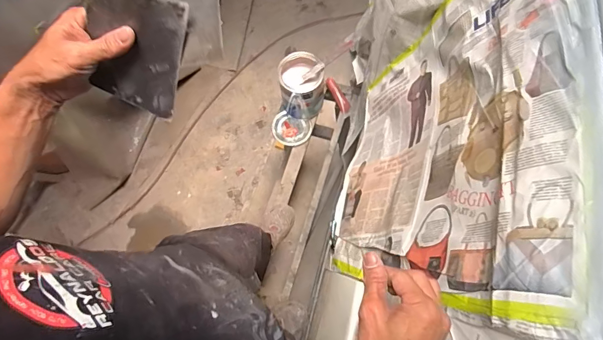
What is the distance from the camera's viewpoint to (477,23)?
0.662 m

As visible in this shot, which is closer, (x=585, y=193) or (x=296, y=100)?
(x=585, y=193)

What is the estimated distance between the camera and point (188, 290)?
0.376 m

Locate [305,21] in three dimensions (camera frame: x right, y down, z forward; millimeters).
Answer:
(27, -952, 2446)

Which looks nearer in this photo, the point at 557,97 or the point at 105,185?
the point at 557,97

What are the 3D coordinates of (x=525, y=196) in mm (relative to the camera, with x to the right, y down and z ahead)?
(258, 31, 439)

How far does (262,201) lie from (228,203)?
0.197 metres

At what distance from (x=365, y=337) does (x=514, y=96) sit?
37.9cm

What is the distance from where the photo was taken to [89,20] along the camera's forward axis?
381mm

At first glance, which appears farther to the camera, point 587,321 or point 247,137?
point 247,137

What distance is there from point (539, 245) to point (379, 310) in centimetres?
19.2

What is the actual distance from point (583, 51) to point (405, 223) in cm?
36.4

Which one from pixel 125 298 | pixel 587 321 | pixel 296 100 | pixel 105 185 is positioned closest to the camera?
pixel 125 298

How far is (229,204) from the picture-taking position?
2.147 metres

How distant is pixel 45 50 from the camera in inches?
14.73

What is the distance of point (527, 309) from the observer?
1.264 feet

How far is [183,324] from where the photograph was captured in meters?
0.336

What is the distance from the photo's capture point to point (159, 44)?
396 millimetres

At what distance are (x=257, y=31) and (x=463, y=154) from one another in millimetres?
2098

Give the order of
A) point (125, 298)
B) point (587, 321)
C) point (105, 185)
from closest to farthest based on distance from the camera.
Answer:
point (125, 298)
point (587, 321)
point (105, 185)

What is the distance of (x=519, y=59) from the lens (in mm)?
532

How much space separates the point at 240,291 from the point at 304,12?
7.695 feet

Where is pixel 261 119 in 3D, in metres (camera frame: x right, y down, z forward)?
(-0.236, -0.301, 2.268)
